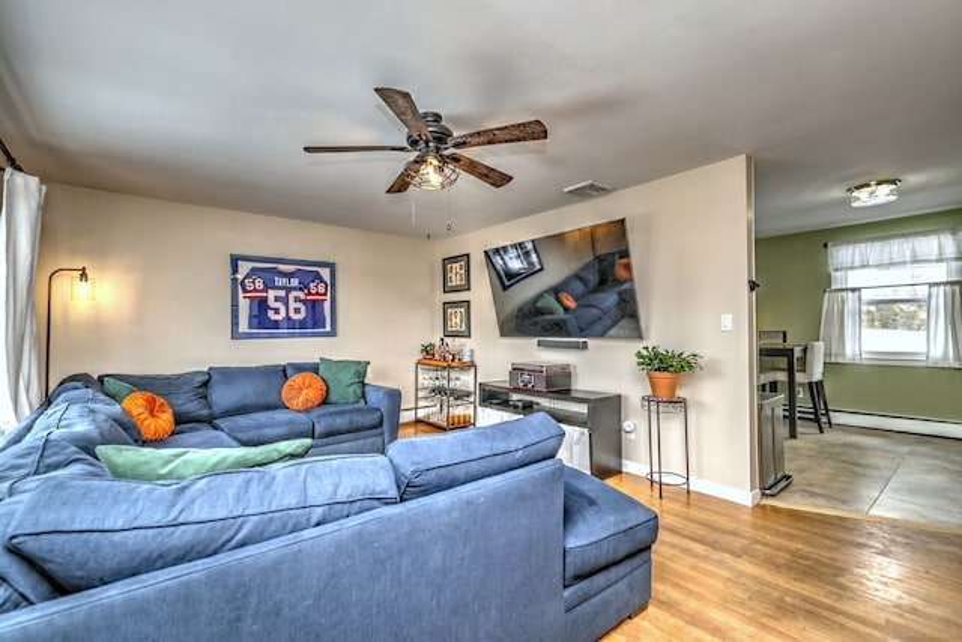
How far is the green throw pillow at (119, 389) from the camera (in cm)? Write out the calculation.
Edge pixels: (102, 377), (129, 395)
Real size ≈ 22.2 cm
Size in the image = √((129 - 102)² + (395 - 377)²) = 32 px
Focal length ≈ 440 px
Distance from the camera = focal length × real size / size in the image = 440 × 22.2 / 32 = 305.2 cm
